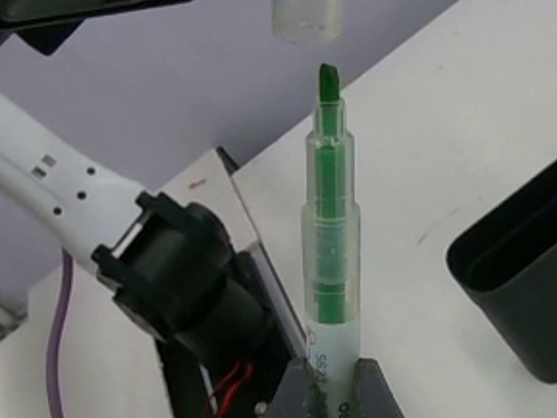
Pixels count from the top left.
- So is the point at (x=43, y=16) further from the camera than 60 millimetres, would you say? Yes or no?
= yes
- Which of the point at (x=442, y=120) and the point at (x=118, y=216) is at the front, depth-wise?
= point at (x=118, y=216)
- Looking at this photo, what's the depth of the point at (x=390, y=228)? (in mm)
= 611
